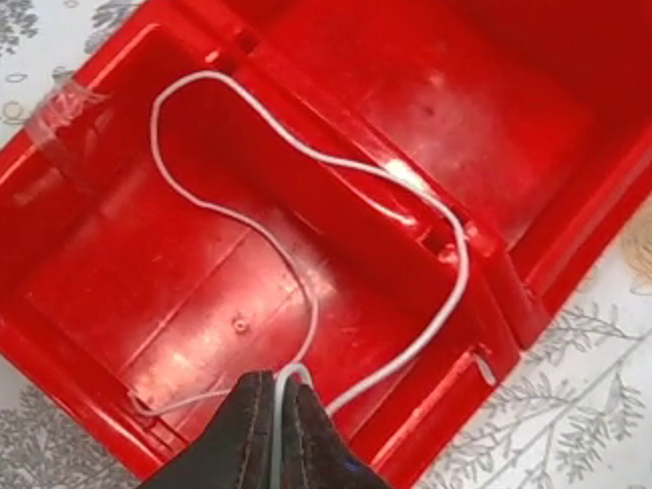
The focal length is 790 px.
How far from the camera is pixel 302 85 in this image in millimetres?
260

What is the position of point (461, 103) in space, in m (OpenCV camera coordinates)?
(0.058, -0.060, 0.345)

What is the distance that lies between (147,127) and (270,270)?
7.4 centimetres

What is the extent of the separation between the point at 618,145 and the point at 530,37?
0.198 feet

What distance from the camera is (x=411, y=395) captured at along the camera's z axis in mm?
287

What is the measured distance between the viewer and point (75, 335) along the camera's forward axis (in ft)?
1.010

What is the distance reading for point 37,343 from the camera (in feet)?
0.790

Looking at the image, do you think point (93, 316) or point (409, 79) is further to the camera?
point (409, 79)

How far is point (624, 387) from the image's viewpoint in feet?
1.091

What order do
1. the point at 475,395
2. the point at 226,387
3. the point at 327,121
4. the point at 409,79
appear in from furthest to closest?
the point at 409,79 > the point at 226,387 > the point at 475,395 > the point at 327,121

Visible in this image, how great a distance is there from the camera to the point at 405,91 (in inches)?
13.53

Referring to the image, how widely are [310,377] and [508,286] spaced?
8.9 centimetres

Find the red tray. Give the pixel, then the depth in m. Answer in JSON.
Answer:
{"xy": [544, 37], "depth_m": 0.335}

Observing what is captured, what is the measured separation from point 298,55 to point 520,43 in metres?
0.095

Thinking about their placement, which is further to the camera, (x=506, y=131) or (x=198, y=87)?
(x=506, y=131)

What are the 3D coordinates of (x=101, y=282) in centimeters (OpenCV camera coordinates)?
(-9.0, 1.5, 31.3)

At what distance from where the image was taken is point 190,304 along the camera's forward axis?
1.035 feet

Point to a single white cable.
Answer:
(463, 262)

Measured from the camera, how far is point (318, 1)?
347 mm
